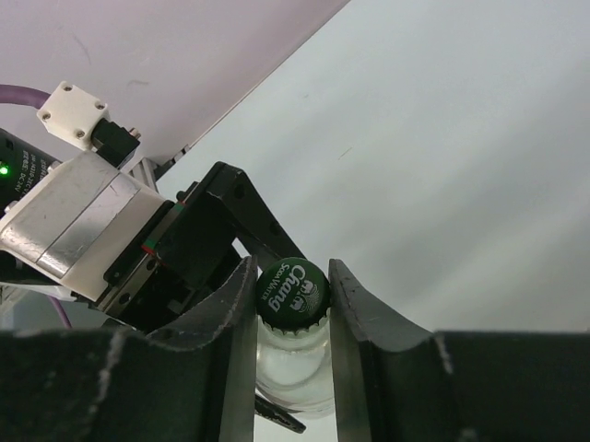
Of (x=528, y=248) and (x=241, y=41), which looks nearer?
(x=528, y=248)

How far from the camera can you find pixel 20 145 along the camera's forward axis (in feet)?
0.595

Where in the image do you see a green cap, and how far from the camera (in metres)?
(293, 290), 0.122 metres

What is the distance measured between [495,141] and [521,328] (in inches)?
8.12

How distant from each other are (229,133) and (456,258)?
1.438 feet

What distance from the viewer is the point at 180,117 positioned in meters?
0.702

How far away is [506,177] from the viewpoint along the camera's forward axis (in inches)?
15.36

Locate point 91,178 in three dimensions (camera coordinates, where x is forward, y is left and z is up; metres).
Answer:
(0.148, 0.086, 0.019)

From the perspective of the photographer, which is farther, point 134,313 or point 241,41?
point 241,41

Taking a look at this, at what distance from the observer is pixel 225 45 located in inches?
25.09

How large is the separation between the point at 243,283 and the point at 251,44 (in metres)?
0.649

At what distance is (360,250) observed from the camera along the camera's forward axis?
44.6 cm

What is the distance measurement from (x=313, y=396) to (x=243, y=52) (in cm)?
64.3

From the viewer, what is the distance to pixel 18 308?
792 mm

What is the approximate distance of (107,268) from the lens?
6.61 inches

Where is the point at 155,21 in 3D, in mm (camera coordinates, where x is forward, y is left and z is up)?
(562, 227, 318)

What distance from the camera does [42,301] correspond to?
75.1cm

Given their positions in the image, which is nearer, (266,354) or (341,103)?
(266,354)
